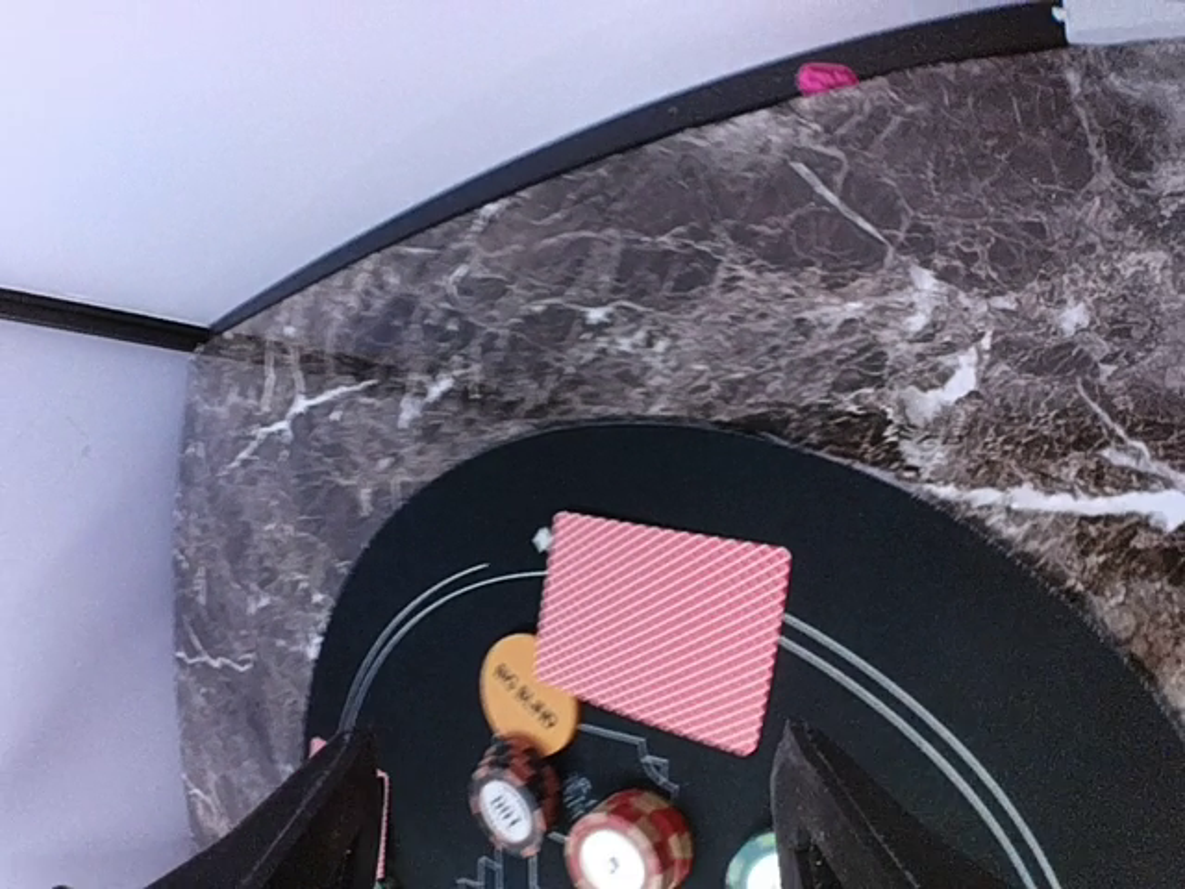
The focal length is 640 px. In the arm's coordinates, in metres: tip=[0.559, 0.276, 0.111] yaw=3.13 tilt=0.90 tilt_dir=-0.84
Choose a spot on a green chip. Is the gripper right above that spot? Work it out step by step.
Green chip: at (754, 865)
Where the gripper would land: (795, 670)
Error right in the image ~ -0.007 m
Error up in the image ~ -0.062 m
Image right, in the arm's axes = (cos(yaw), sin(yaw)) = (cos(3.13), sin(3.13)) = (-1.000, 0.012)
Image up, in the arm's axes = (-sin(yaw), cos(yaw)) = (-0.012, -1.000)
Move = error right * image right + error up * image up = -0.007 * (-1.000, 0.012) + (-0.062) * (-0.012, -1.000) = (0.008, 0.062) m
New position = tip + move = (0.559, 0.276) + (0.008, 0.062) = (0.567, 0.338) m
Length of the move = sqrt(0.008**2 + 0.062**2) = 0.063 m
Lined up (within 0.02 m)? 0.063 >= 0.02, so no
